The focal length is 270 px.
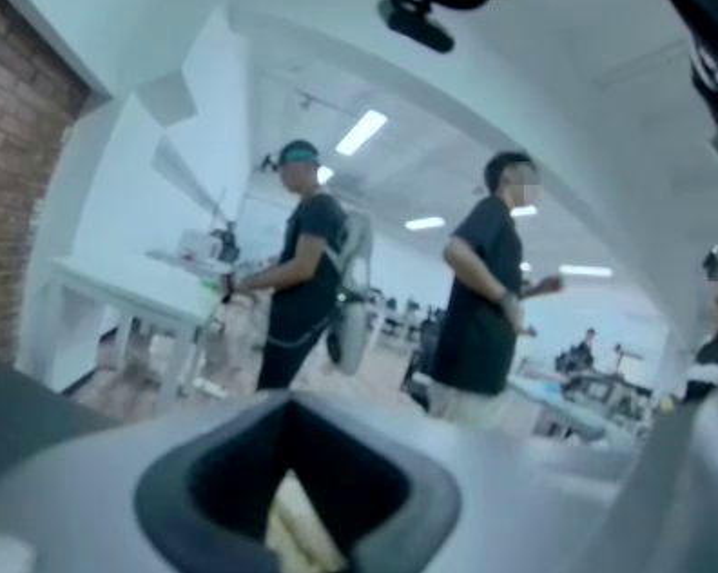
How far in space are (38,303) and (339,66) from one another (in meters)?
1.825

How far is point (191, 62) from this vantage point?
73.7 centimetres

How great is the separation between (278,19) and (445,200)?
4.466 m

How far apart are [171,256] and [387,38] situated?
211.8 centimetres

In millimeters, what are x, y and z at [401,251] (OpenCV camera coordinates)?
(807, -653, 5208)

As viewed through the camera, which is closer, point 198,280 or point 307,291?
point 307,291

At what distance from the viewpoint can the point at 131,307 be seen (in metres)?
0.643

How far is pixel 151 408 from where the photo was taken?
1.120 m

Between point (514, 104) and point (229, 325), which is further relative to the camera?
point (229, 325)

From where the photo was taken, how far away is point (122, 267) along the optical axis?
829mm

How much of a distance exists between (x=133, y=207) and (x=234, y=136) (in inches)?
90.95

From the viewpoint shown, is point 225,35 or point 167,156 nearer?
point 225,35

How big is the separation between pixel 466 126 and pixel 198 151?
194.8cm

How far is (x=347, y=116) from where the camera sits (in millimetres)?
3171

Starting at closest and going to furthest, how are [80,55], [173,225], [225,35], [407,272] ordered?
1. [80,55]
2. [225,35]
3. [173,225]
4. [407,272]

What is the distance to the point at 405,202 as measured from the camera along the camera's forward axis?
4.953 meters

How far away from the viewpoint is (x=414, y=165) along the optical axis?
4.064m

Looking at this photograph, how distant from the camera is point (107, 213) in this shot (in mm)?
794

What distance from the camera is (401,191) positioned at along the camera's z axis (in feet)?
15.890

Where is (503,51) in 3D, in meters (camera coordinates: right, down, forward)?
(1.050, -1.478, 1.418)

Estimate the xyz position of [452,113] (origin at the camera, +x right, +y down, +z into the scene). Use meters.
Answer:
(0.581, -0.967, 1.421)

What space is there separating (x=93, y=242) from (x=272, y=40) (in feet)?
4.396

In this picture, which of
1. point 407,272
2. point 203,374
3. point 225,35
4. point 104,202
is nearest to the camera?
point 104,202
